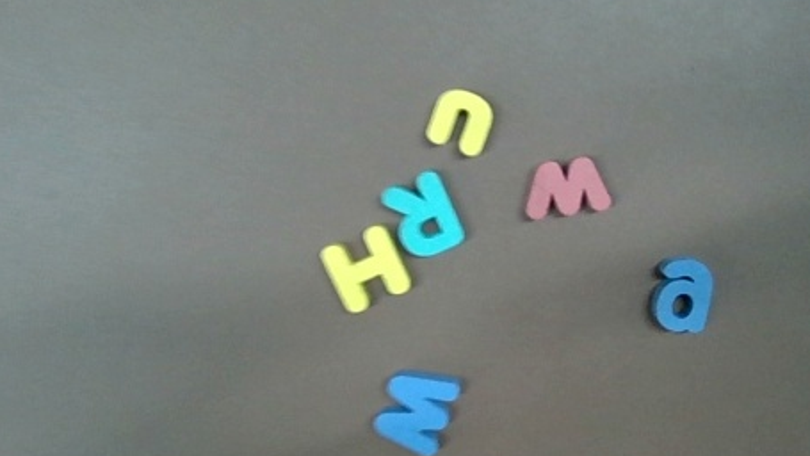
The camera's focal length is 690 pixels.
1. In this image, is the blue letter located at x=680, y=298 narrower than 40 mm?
yes
